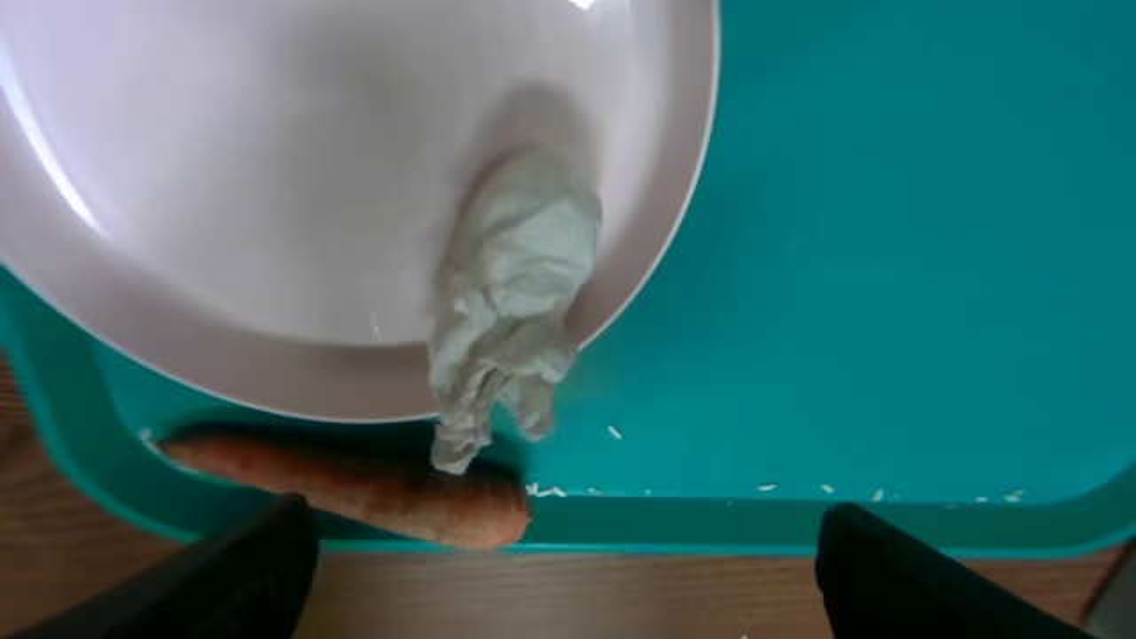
**Question:** To protect a centred gripper from the round white plate near column 251, row 141, on which side should a bumper pad go, right or left?
**Answer:** Left

**Question:** For someone standing behind the camera and looking the same way, is the round white plate near column 251, row 141 to their right or left?
**Answer:** Left

